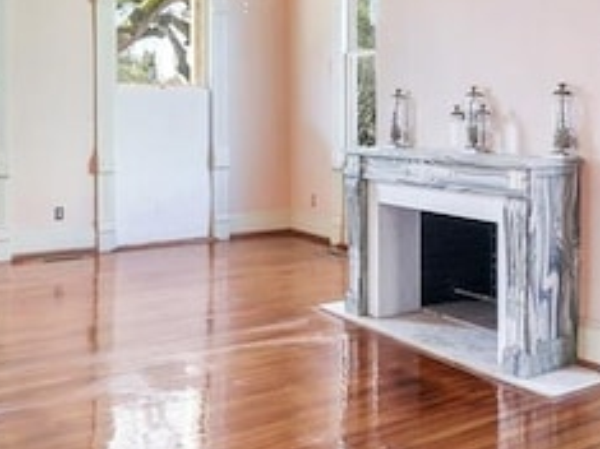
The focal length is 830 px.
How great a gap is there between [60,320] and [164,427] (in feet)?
5.86

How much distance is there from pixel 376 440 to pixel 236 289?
258 cm

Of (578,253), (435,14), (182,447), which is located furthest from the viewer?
(435,14)

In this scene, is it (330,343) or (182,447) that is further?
(330,343)

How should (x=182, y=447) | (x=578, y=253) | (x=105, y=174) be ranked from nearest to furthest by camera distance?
(x=182, y=447)
(x=578, y=253)
(x=105, y=174)

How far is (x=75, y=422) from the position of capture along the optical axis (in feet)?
11.1

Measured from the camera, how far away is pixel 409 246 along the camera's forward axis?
4.79 metres

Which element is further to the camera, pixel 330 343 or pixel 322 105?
pixel 322 105

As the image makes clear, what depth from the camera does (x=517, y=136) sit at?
4.08 m

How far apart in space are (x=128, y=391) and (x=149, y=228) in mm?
3593

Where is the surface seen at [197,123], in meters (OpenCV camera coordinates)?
(-0.88, -0.90, 7.30)

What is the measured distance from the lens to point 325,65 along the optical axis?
718cm

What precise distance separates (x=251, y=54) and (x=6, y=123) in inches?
87.1

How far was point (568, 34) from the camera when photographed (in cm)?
375

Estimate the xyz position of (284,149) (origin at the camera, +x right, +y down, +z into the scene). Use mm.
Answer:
(-131, -721, 7787)

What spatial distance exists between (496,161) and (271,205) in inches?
166

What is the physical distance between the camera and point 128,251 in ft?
22.9

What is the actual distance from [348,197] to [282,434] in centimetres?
190

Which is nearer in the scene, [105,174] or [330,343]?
[330,343]

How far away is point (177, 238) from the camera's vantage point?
7.34m

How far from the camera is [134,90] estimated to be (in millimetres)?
7005

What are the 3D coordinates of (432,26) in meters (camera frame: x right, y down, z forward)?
(0.75, -1.12, 4.56)

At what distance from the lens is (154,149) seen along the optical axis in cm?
715
